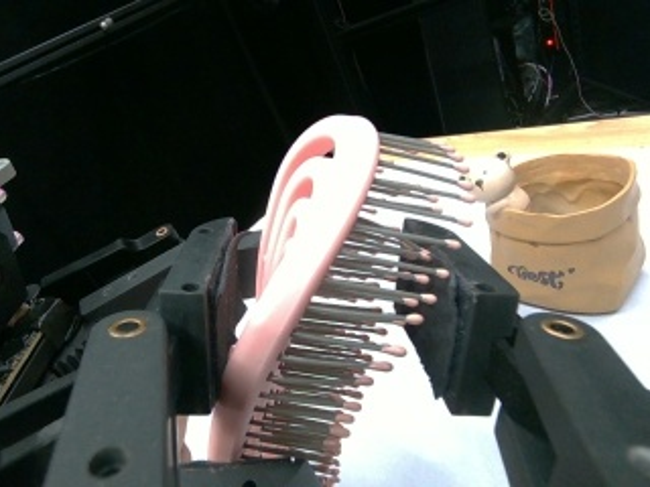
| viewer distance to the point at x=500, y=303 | 0.076 m |
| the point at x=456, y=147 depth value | 0.569 m |
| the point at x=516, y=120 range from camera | 1.818 m |
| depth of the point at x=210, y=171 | 1.277 m |
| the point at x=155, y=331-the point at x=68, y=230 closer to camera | The point at x=155, y=331 |
